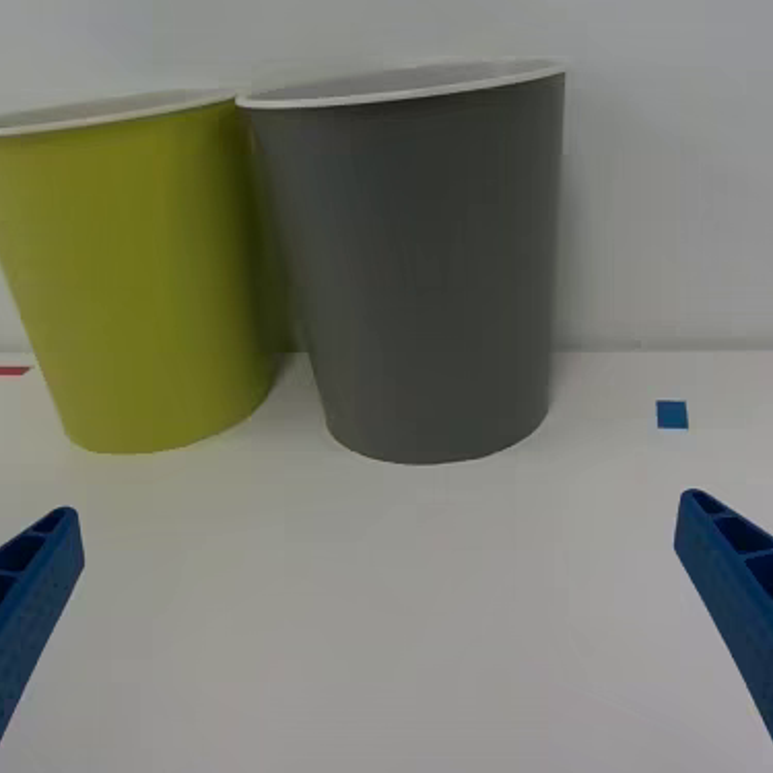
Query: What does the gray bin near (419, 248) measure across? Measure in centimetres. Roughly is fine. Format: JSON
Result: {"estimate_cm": 16}
